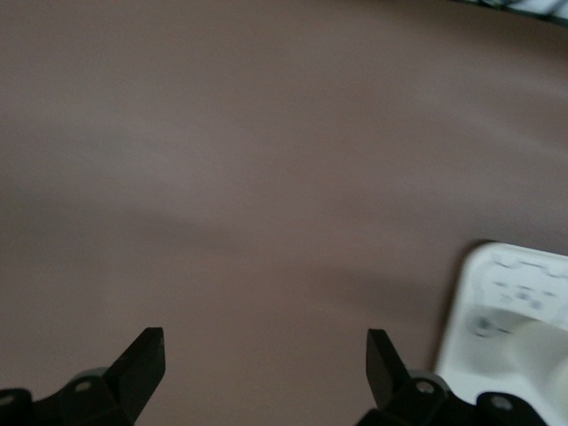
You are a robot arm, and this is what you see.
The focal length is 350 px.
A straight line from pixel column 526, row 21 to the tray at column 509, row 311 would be 29 cm long.
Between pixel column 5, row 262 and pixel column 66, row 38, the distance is 26 cm.
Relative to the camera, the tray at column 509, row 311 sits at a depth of 36 cm.
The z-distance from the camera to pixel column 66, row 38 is 36 cm.
